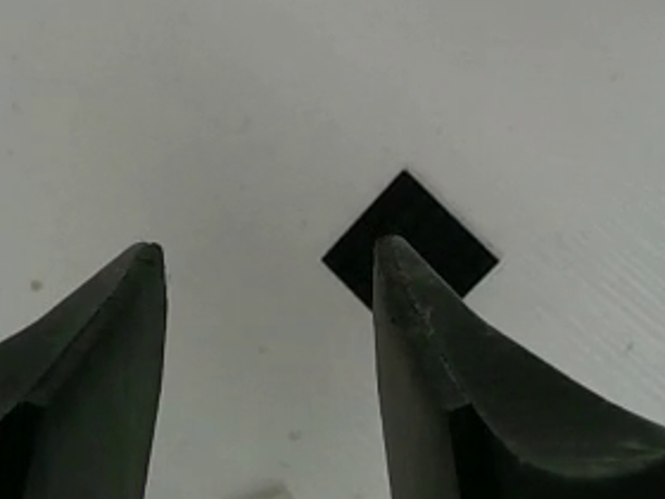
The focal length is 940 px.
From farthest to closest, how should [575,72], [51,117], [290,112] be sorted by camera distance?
[51,117] > [290,112] > [575,72]

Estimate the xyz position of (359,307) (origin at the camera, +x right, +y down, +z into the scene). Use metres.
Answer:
(0.010, 0.021, 0.358)

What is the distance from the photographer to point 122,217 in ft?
1.26

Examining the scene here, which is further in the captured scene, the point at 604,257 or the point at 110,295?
the point at 604,257

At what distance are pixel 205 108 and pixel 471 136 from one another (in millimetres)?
106

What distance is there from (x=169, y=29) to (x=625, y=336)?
8.11 inches

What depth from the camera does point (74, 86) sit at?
385 millimetres

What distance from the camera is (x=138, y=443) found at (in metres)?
0.12

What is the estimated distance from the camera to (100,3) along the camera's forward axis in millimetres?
376

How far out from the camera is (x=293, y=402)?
372mm

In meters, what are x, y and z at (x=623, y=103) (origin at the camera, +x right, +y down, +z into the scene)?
(0.099, -0.050, 0.318)

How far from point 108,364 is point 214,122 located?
27.2 centimetres

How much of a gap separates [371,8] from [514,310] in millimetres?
121

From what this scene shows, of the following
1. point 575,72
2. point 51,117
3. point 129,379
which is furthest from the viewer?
point 51,117

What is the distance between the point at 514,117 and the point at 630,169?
4.3cm

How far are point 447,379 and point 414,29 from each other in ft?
0.86

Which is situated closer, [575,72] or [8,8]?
[575,72]

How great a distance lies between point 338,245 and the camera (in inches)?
14.04

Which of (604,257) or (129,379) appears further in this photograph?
(604,257)

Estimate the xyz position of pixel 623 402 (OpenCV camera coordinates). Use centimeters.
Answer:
(10.0, 5.2, 33.2)

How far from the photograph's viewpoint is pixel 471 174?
338mm

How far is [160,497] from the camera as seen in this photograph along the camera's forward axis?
397mm

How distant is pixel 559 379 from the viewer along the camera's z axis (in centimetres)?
9.3
